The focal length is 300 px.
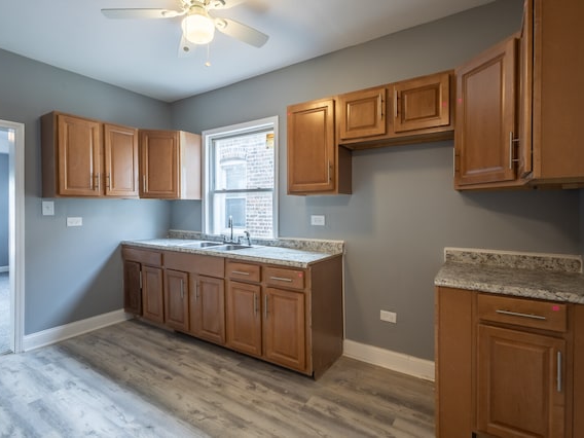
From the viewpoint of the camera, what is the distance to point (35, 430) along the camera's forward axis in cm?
179

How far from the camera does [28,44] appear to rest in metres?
2.61

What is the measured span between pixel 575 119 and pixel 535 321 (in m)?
0.93

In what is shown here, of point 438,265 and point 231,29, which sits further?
point 438,265

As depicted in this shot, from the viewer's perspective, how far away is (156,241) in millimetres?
3661

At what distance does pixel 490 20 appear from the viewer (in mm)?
2191

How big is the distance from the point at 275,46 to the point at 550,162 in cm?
226

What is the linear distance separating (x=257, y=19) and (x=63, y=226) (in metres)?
2.79

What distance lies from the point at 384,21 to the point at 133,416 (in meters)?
3.32

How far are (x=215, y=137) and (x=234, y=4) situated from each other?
76.8 inches

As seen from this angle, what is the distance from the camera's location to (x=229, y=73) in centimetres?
323

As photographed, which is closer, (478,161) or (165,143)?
(478,161)

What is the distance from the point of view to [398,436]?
1.81 metres

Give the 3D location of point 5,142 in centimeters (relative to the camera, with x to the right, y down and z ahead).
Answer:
(-587, -157, 603)

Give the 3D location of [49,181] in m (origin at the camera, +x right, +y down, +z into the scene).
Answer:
(-2.31, -0.36, 2.82)

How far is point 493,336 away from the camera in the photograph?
63.5 inches

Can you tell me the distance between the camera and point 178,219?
408cm

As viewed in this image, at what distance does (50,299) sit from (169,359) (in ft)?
4.81

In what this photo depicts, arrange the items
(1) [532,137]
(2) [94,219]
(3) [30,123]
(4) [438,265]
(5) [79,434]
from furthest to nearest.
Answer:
(2) [94,219], (3) [30,123], (4) [438,265], (5) [79,434], (1) [532,137]

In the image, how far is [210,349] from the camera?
2.88 metres

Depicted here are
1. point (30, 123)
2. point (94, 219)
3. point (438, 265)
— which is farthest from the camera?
point (94, 219)

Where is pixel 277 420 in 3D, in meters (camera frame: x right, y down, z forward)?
(-0.10, 1.27, 1.93)
